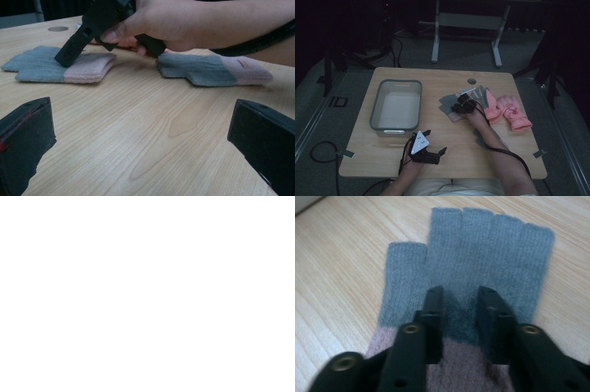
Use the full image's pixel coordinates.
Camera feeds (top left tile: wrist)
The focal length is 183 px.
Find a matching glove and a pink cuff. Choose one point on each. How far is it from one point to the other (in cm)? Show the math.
Matching glove: at (205, 69), depth ≈ 27.5 cm
Pink cuff: at (88, 68), depth ≈ 24.7 cm
Offset in the image plane ≈ 17.2 cm
Depth offset = 27.5 − 24.7 = 2.8 cm
Total distance = √(offset in the image plane² + depth offset²) = √(17.2² + 2.8²) = 17.4 cm
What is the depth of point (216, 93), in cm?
24.1
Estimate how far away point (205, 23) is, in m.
0.21
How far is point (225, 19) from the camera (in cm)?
20.5
